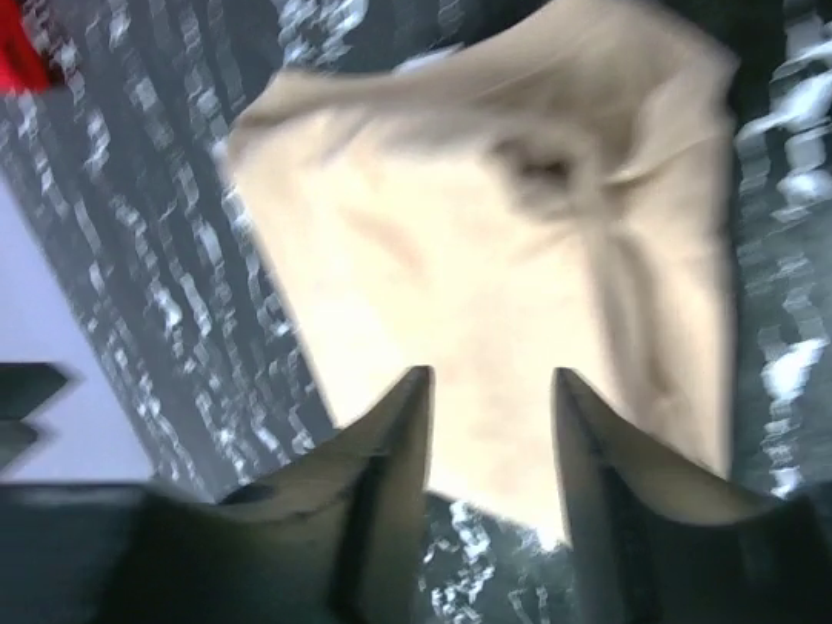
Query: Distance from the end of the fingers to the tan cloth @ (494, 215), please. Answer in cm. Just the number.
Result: 9.1
